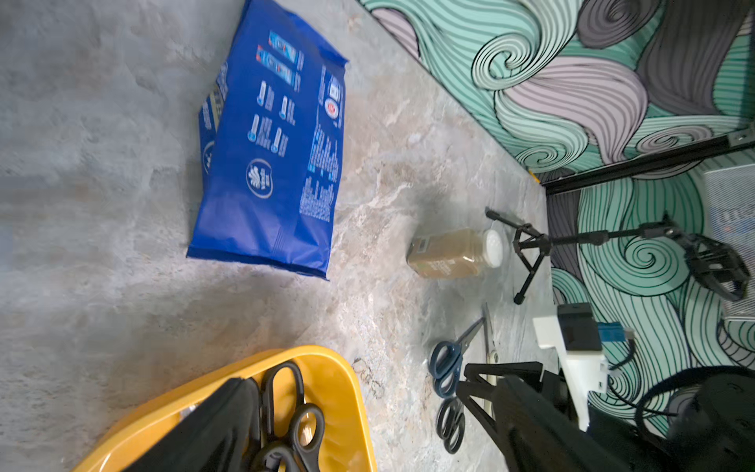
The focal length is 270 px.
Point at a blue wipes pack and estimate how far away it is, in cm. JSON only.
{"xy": [271, 113], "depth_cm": 20.9}
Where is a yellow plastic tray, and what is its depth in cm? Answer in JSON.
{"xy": [331, 384], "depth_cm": 21.2}
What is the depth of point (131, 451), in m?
0.159
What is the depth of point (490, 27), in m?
0.409
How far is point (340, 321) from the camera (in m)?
0.271
